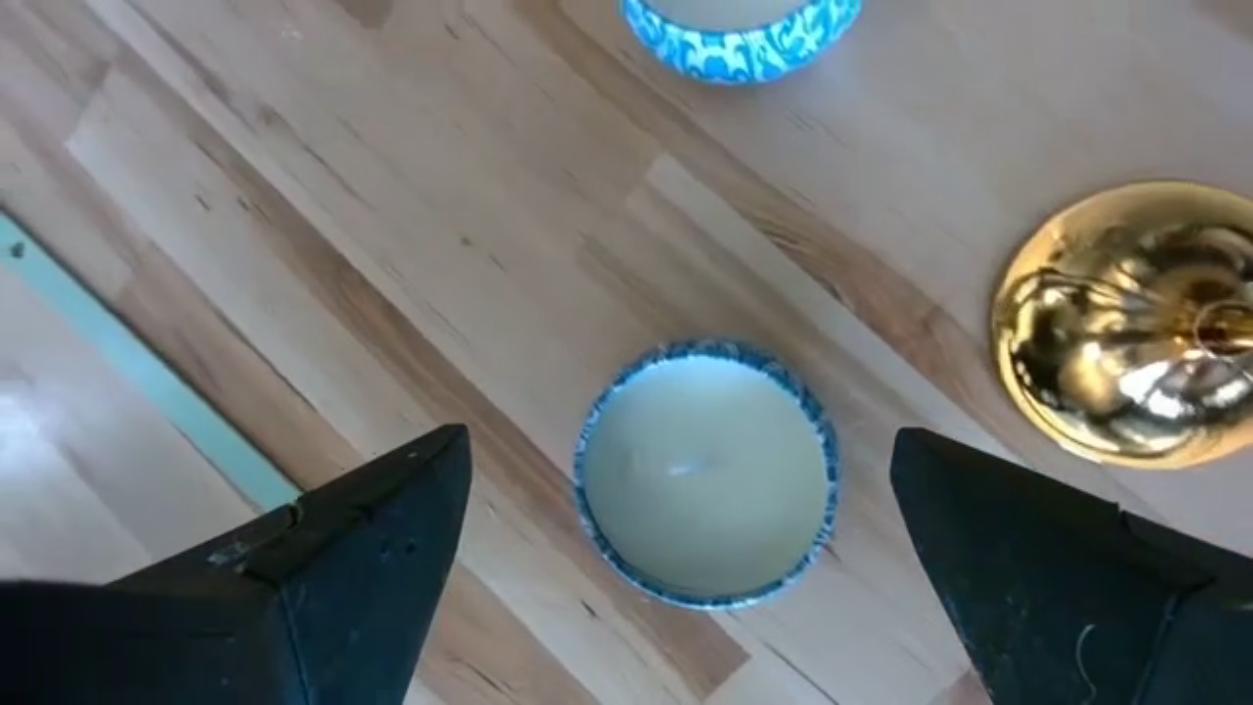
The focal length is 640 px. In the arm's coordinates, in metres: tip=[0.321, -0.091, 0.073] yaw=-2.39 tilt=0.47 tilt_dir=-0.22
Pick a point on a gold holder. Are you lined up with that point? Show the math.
Gold holder: at (1124, 296)
Spot straight below the gripper: (719, 448)
Gap right in the picture ~ 0.087 m
Gap up in the picture ~ 0.033 m
Picture right, in the arm's axes = (cos(yaw), sin(yaw)) = (cos(-2.39), sin(-2.39)) = (-0.731, -0.683)
Picture up, in the arm's axes = (-sin(yaw), cos(yaw)) = (0.683, -0.731)
Move = gap right * picture right + gap up * picture up = 0.087 * (-0.731, -0.683) + 0.033 * (0.683, -0.731) = (-0.041, -0.084) m
New position = tip + move = (0.321, -0.091) + (-0.041, -0.084) = (0.280, -0.175) m
Distance to move = sqrt((-0.041)**2 + (-0.084)**2) = 0.093 m
Lined up (within 0.02 m)? 0.093 >= 0.02, so no
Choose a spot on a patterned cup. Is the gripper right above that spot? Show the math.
Patterned cup: at (707, 469)
Spot straight below the gripper: (719, 448)
Gap right in the picture ~ -0.003 m
Gap up in the picture ~ -0.005 m
Picture right, in the arm's axes = (cos(yaw), sin(yaw)) = (cos(-2.39), sin(-2.39)) = (-0.731, -0.683)
Picture up, in the arm's axes = (-sin(yaw), cos(yaw)) = (0.683, -0.731)
Move = gap right * picture right + gap up * picture up = -0.003 * (-0.731, -0.683) + (-0.005) * (0.683, -0.731) = (-0.001, 0.006) m
New position = tip + move = (0.321, -0.091) + (-0.001, 0.006) = (0.320, -0.085) m
Distance to move = sqrt((-0.001)**2 + 0.006**2) = 0.006 m
Lined up (within 0.02 m)? 0.006 < 0.02, so yes
